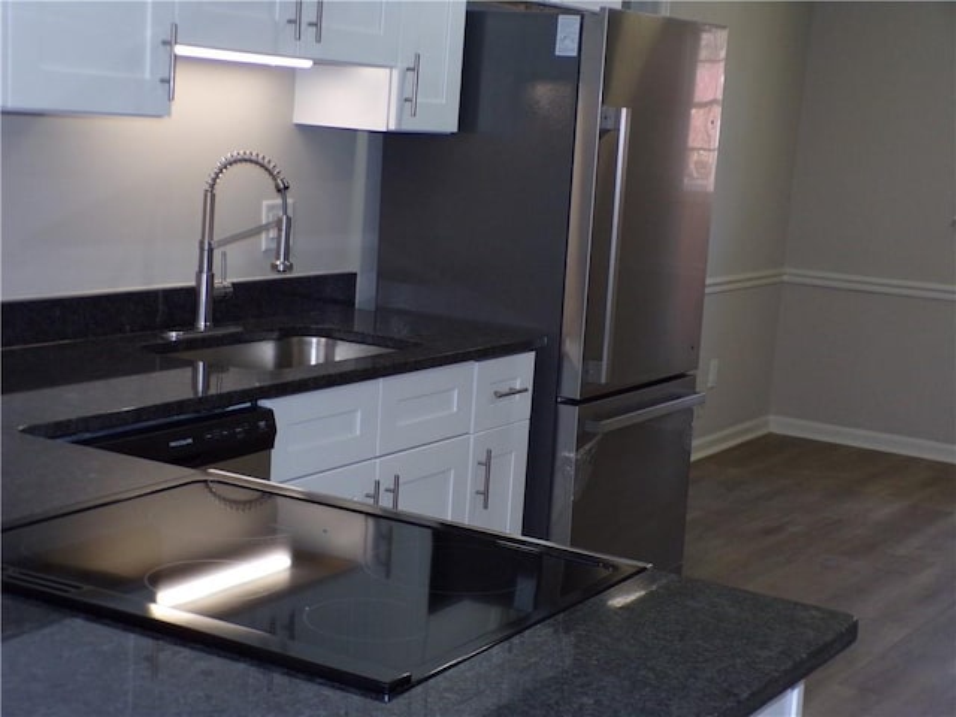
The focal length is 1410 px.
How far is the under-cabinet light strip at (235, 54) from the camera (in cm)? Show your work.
Edge pixels: (174, 50), (312, 66)
Actual size ≈ 30.0 cm
Apparent size = √((312 − 174)² + (66 − 50)²) = 139 px
Depth = focal length × actual size ÷ apparent size = 1410 × 30.0 ÷ 139 = 304.3 cm
